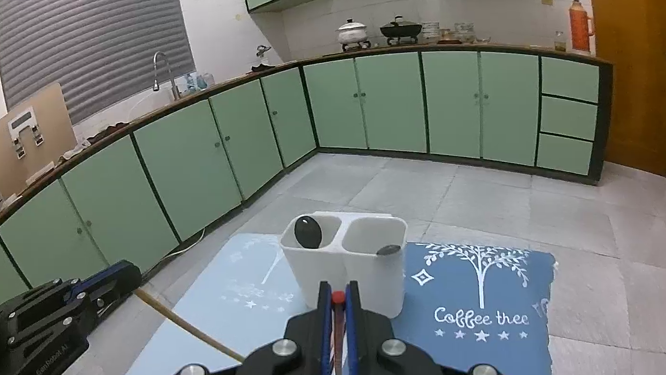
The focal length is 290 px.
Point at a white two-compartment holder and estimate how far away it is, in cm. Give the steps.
Position in the image: (345, 257)
Edges: (287, 260), (403, 266)
Span in the image = sqrt((403 - 287)^2 + (266 - 260)^2) = 116 px
Real span: about 13.9 cm
Distance from the camera = focal length * real span / span in the image = 290 * 13.9 / 116 = 34.8 cm
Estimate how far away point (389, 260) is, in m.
0.309
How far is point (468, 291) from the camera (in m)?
0.382
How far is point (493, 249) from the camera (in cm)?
43.7
